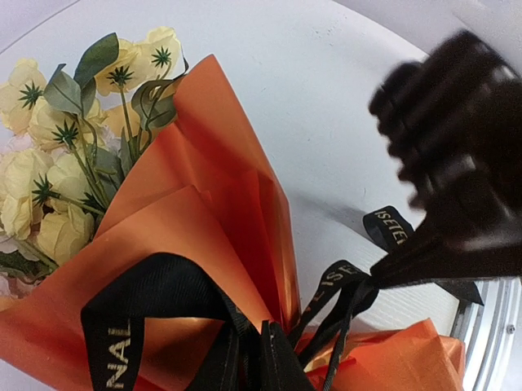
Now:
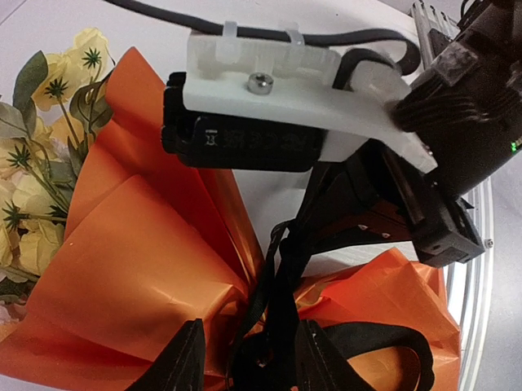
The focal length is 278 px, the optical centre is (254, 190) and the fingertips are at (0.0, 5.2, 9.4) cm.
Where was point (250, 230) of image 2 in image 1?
[293, 270]
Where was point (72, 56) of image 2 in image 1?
[144, 49]
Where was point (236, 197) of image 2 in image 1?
[288, 235]
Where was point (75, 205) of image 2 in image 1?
[118, 201]
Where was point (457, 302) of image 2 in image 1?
[472, 375]
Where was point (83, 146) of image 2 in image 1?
[136, 141]
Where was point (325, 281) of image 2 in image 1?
[357, 341]
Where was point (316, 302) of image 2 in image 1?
[341, 360]
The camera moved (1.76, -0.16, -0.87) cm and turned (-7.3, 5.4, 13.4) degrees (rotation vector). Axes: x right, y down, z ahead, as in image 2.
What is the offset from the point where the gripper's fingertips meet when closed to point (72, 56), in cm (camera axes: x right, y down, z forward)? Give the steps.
In image 1: (144, 49)
Lens distortion: too large to triangulate
Estimated depth ≈ 19.6 cm
Right of the camera ≈ -16.5 cm
Down from the camera ≈ -12.2 cm
From the fingertips = (right, down, depth) - fingertips = (-16.5, -12.2, 19.6) - (0.0, 5.2, 9.4) = (-16.5, -17.4, 10.2) cm
Is that point where the fingertips would close? no
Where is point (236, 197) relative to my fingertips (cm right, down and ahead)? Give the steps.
In image 1: (288, 235)
Lens distortion: small
Corrected for the turn = (288, 235) rotated by (7.3, -5.4, -13.4) degrees = (267, 193)
Shift in x = 267 - 236 = 31 px
Pixels from centre = 267 - 254 = 13 px
Depth = (focal length · move right - pixels from centre · move ahead) / shift = (278 · 1.76 - 13 · (-0.87)) / 31 = (489.28 - (-11.31)) / 31 = 500.59 / 31 = 16.1 cm
Right of the camera = (x - centre x) · depth / focal length = (236 - 254) · 16.1 / 278 = -1.0 cm
Down from the camera = (y - centre y) · depth / focal length = (197 - 190) · 16.1 / 278 = 0.4 cm
From the fingertips = (right, down, depth) - fingertips = (-1.0, 0.4, 16.1) - (0.0, 5.2, 9.4) = (-1.0, -4.8, 6.7) cm
Is that point where the fingertips would close? no
